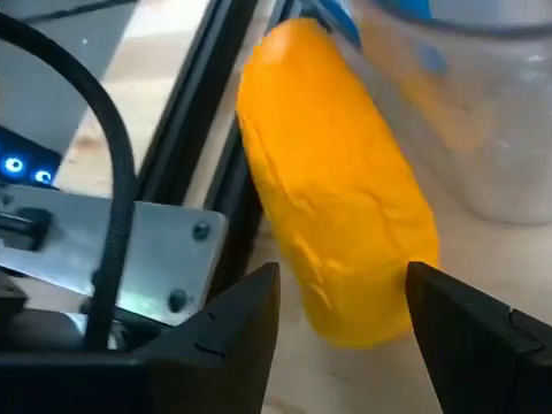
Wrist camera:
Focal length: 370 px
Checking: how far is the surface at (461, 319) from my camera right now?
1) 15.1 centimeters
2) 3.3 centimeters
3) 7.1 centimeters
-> 3)
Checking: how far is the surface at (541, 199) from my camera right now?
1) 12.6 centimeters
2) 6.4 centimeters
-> 1)
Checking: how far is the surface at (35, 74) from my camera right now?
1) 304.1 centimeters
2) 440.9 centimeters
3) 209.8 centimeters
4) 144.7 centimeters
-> 1)
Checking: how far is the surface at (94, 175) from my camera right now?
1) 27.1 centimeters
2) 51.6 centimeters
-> 1)
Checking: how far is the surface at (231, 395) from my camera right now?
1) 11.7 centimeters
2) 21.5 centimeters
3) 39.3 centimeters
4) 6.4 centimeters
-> 4)
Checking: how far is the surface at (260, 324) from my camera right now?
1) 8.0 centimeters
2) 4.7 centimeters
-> 1)
